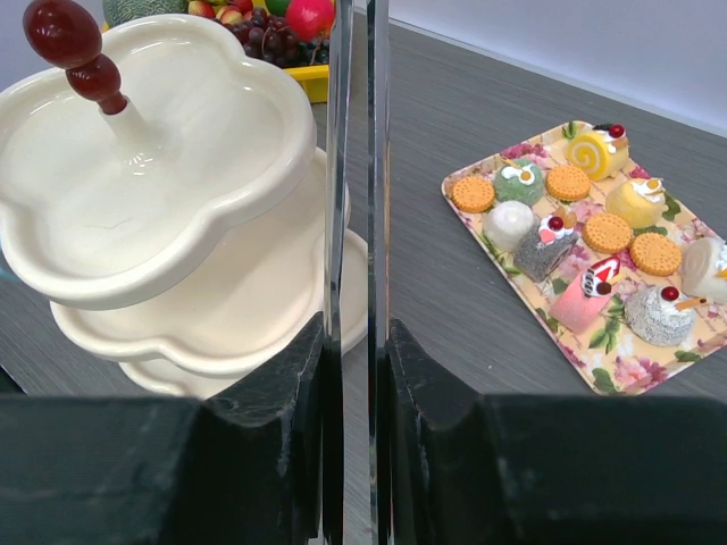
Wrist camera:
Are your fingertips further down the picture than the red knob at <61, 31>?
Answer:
yes
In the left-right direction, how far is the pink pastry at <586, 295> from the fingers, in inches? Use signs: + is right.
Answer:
7.7
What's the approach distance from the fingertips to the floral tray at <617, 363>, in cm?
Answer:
11.5
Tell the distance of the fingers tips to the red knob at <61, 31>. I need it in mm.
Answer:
183
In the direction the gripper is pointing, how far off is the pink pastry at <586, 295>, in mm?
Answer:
153
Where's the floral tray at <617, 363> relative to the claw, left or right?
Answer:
right
